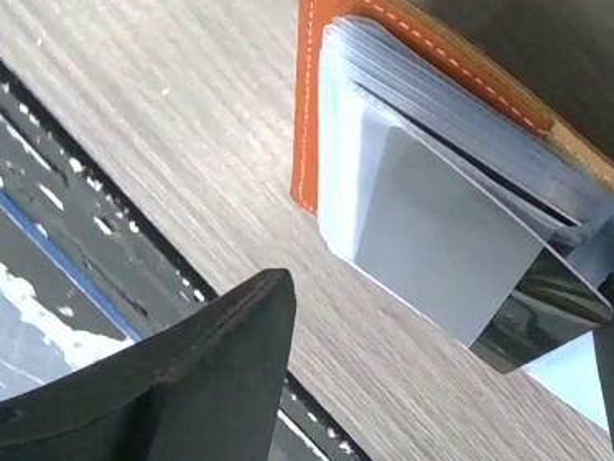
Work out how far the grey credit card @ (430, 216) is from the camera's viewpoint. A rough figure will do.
14 cm.

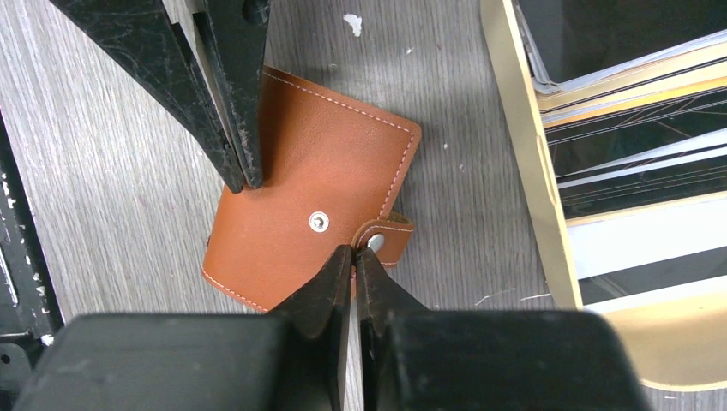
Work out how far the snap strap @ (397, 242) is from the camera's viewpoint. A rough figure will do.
16 cm.

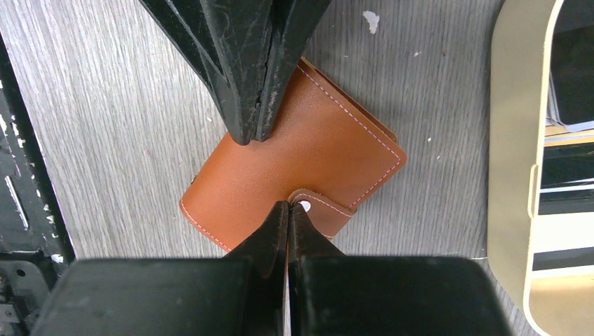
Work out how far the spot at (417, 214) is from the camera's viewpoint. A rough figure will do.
18 cm.

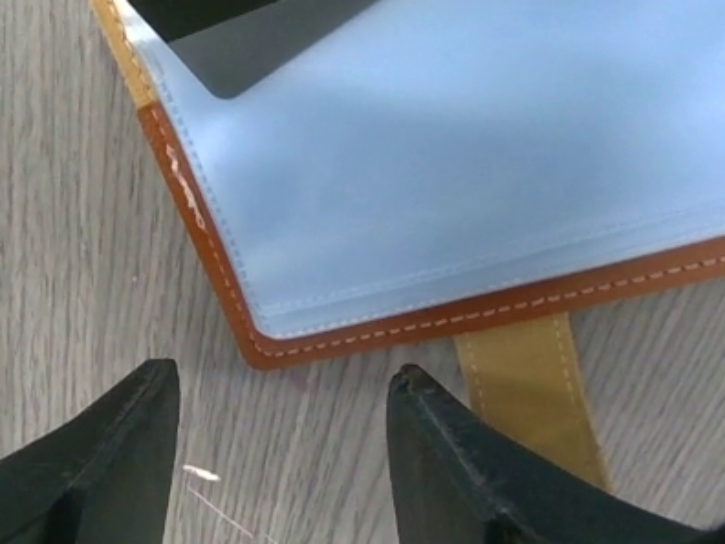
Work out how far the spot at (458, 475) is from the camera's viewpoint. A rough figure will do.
9 cm.

